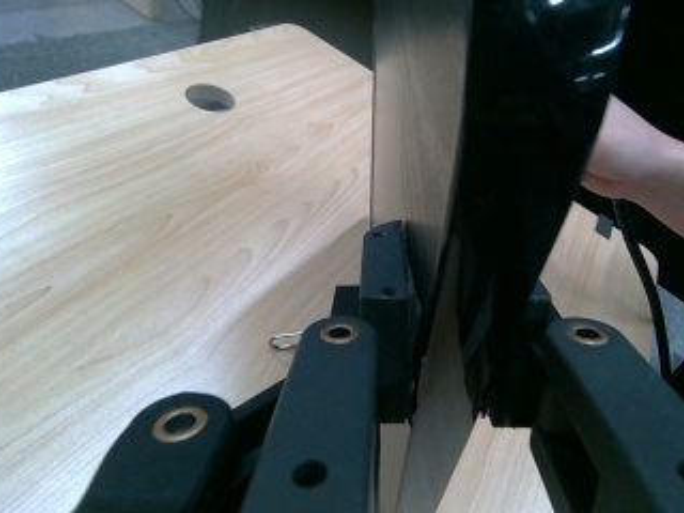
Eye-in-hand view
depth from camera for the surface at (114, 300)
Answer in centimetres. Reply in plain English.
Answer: The surface at (114, 300) lies at roughly 31.5 cm from the camera.
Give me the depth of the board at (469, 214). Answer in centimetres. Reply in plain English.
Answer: The estimated depth of the board at (469, 214) from the camera is 5.8 cm.
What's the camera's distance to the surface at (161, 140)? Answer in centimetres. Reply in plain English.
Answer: The surface at (161, 140) appears at a camera distance of 43.0 cm.
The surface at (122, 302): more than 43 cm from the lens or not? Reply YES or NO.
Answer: NO
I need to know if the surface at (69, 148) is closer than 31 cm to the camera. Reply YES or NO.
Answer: NO
